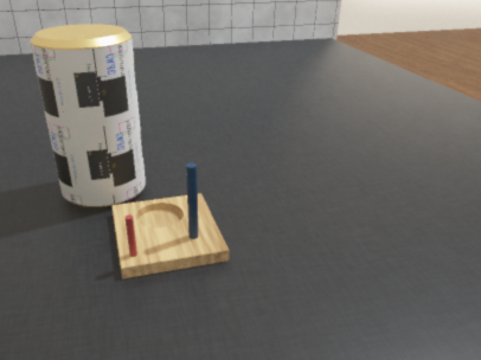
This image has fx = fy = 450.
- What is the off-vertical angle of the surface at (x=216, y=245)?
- 88°
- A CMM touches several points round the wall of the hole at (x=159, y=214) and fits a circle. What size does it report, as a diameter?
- 1.3 inches
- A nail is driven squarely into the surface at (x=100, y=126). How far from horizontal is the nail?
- 0°
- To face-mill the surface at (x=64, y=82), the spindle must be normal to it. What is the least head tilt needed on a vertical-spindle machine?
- 90°
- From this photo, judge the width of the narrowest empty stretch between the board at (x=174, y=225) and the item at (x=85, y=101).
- 0.3 inches
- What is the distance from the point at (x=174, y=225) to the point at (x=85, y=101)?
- 3.9 inches
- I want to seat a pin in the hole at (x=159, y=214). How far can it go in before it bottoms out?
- 0.2 inches
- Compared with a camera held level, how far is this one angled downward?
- 28°
